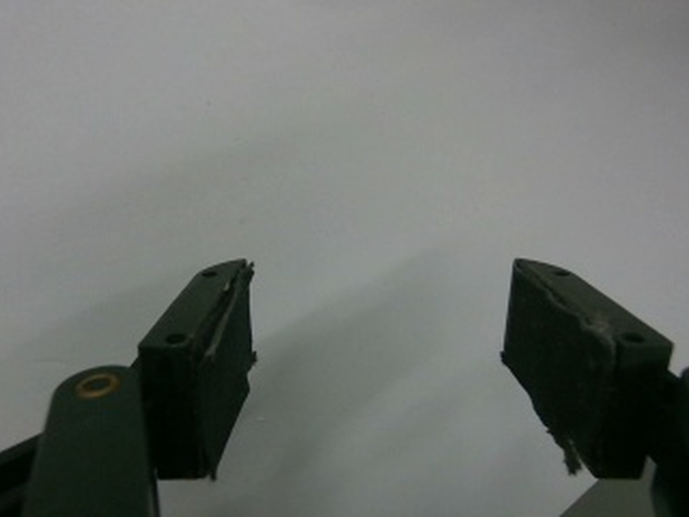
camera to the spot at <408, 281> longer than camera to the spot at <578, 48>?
No.
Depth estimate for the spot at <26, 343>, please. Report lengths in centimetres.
11.2
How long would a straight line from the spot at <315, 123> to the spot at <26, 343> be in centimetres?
10.2
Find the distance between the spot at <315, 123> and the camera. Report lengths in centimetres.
15.2
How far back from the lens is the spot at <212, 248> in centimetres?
13.0
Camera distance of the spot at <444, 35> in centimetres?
18.0
